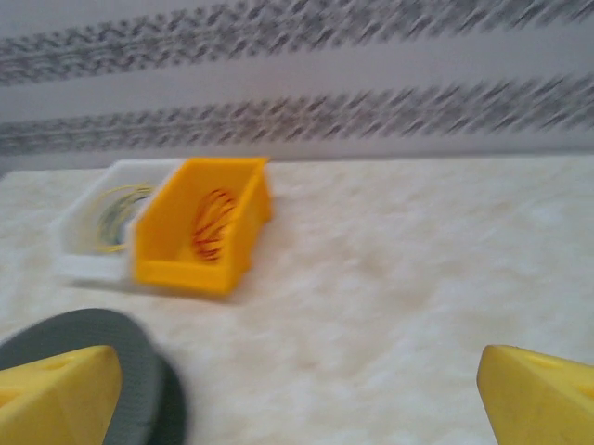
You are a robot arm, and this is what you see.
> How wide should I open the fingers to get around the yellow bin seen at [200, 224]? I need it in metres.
~0.149 m
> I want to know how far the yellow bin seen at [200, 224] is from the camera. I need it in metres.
~0.482 m
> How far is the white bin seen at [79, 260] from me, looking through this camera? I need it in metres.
~0.437 m
